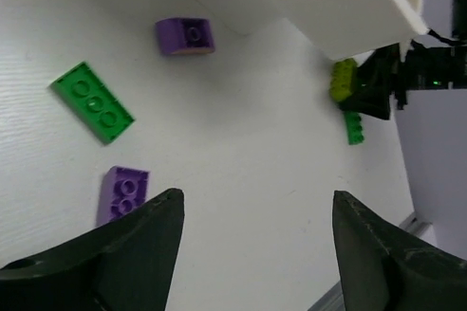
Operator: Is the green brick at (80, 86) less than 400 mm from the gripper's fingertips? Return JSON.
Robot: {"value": true}
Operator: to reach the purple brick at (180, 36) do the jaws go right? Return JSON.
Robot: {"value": false}
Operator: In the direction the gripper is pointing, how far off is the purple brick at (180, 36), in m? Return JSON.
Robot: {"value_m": 0.235}
